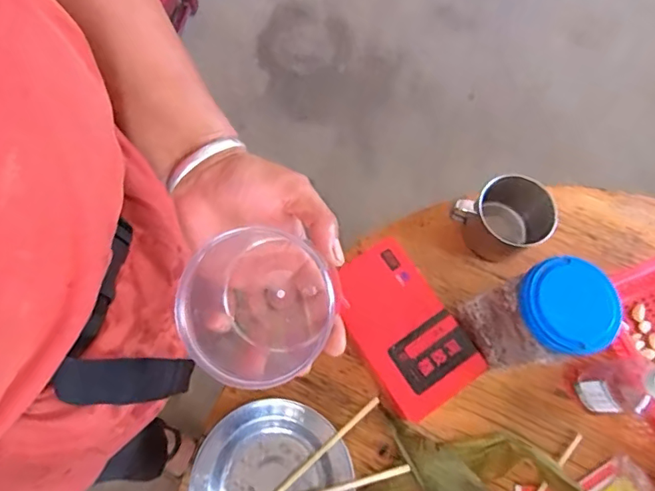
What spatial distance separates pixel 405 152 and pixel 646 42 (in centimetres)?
83.0

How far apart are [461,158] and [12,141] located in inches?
56.52

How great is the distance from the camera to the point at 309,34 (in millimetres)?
1578

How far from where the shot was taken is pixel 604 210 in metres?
0.77

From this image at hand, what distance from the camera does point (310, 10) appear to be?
1.61 meters

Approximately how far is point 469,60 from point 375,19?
13.65 inches

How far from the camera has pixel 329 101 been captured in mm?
1568

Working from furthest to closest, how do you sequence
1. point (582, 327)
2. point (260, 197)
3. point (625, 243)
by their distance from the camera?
point (625, 243) > point (582, 327) > point (260, 197)

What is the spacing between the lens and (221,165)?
32.6cm

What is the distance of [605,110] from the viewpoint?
1.50 m

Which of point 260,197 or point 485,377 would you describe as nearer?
point 260,197

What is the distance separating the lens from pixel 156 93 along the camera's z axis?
0.33 metres

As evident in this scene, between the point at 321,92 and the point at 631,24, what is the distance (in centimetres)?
101.6

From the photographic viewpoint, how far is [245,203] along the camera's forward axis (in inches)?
12.85

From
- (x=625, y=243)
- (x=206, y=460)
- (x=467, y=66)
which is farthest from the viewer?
(x=467, y=66)

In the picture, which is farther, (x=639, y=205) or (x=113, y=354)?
(x=639, y=205)

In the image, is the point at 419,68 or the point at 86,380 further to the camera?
the point at 419,68

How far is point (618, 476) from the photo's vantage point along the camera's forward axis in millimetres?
663

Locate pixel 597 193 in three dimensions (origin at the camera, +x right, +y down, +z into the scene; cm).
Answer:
(41.6, -8.3, 77.9)

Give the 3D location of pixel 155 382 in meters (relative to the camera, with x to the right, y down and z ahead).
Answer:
(-0.138, 0.108, 0.411)

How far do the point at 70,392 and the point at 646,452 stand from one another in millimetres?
695

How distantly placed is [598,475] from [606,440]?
4.7 centimetres

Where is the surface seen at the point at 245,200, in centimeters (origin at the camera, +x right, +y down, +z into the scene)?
(-5.4, -3.1, 32.6)
